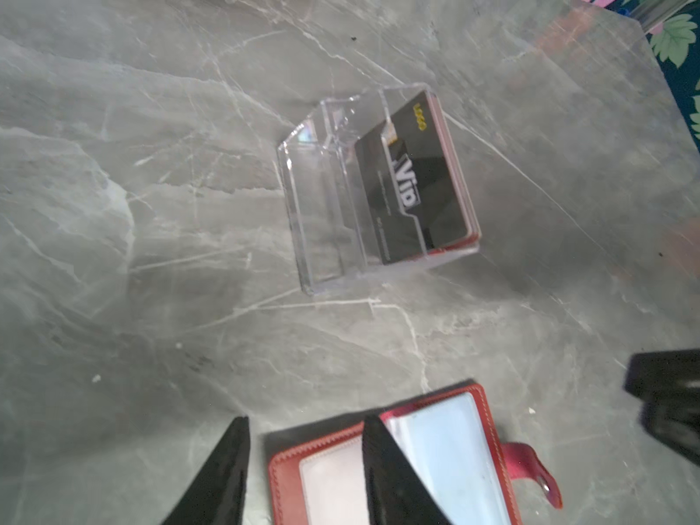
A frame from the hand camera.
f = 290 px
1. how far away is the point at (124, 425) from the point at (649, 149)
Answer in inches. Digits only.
25.9
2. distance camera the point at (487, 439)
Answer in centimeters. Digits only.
22.3
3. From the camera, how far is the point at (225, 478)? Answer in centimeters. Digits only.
6.4
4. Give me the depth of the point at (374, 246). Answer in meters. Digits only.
0.222
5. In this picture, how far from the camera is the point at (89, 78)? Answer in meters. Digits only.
0.173
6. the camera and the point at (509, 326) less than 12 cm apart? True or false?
False
